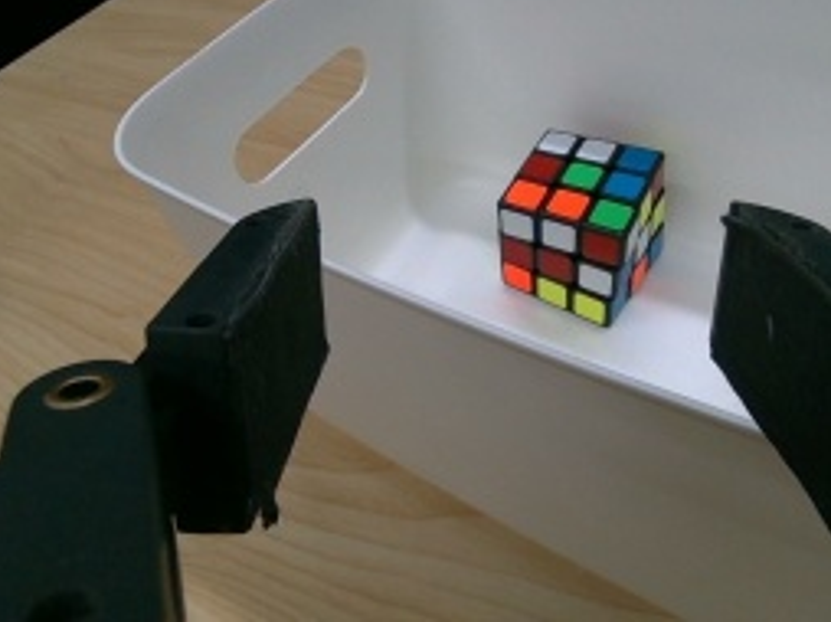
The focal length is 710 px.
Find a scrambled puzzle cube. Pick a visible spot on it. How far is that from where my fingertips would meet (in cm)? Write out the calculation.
Where the fingertips would meet: at (519, 270), depth ≈ 11.2 cm
Scrambled puzzle cube: at (583, 204), depth ≈ 29.2 cm
Forward = object depth - fingertip depth = 29.2 - 11.2 = 18.0 cm
Right of the fingertips ≈ 4.1 cm
Down from the fingertips ≈ -1.6 cm
Straight-line distance = √(forward² + right² + down²) = √(18.0² + 4.1² + (-1.6)²) = 18.5 cm
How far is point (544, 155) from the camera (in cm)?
31.8
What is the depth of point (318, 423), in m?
0.313
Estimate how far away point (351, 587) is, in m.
0.262
